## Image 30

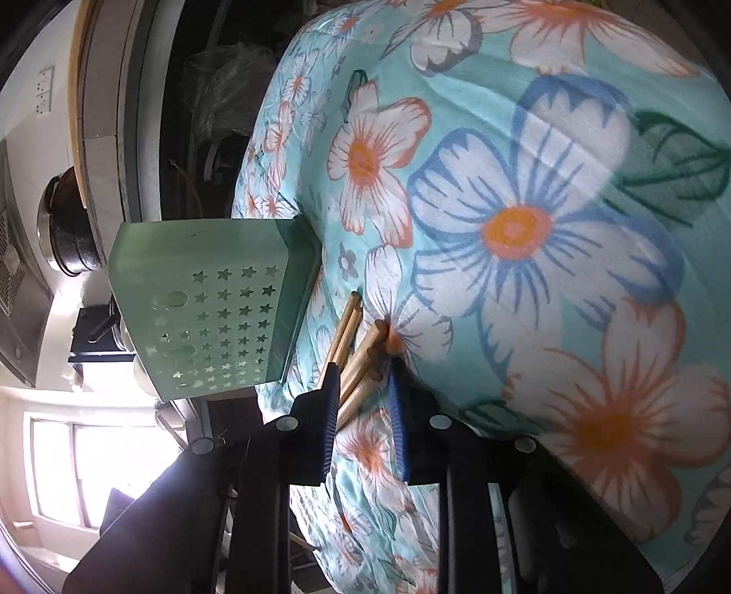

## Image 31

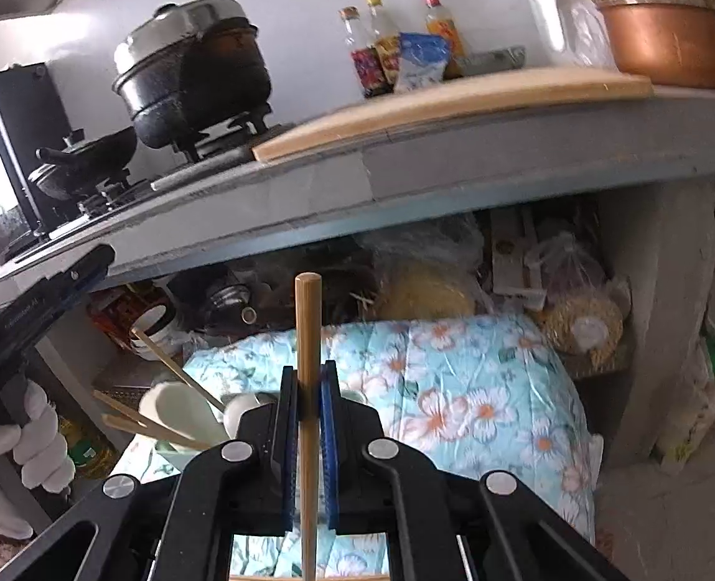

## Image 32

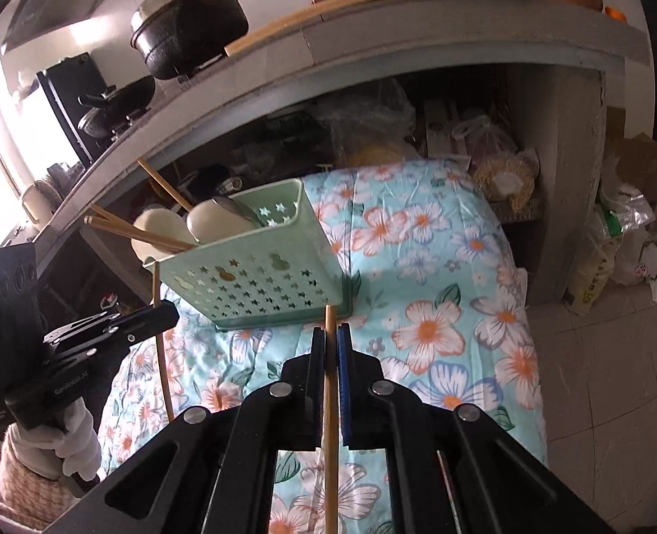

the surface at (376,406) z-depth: 7.5 cm
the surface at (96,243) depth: 77.7 cm
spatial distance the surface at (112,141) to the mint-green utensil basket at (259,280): 85.8 cm
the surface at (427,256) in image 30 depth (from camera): 8.5 cm
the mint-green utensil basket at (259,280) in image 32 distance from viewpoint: 25.7 cm
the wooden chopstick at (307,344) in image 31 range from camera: 10.8 cm
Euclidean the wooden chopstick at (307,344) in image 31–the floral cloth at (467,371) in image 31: 35.5 cm
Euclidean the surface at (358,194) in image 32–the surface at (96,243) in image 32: 100.0 cm
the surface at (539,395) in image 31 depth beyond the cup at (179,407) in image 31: 6.7 cm
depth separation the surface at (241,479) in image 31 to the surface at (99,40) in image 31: 73.3 cm
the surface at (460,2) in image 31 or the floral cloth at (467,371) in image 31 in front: the floral cloth at (467,371) in image 31
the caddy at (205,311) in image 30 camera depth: 17.5 cm
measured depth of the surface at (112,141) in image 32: 63.3 cm
